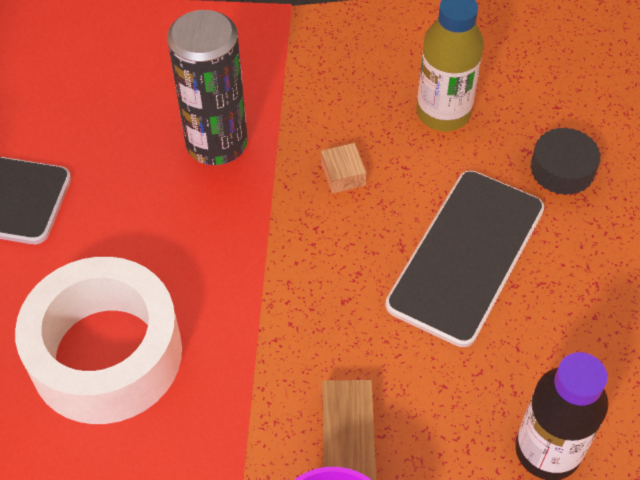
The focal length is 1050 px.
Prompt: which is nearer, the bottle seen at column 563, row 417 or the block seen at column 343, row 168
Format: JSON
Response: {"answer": "bottle"}

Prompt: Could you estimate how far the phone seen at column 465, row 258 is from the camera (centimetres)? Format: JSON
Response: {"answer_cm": 82.5}

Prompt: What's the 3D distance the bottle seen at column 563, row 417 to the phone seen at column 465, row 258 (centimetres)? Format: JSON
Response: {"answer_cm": 19.5}

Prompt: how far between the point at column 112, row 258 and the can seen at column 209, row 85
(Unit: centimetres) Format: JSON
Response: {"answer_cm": 15.0}

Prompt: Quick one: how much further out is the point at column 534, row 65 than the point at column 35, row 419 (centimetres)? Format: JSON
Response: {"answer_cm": 19.0}

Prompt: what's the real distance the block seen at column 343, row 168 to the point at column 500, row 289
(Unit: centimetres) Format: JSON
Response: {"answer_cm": 16.3}

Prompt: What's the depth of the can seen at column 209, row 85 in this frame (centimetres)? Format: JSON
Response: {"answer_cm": 80.0}

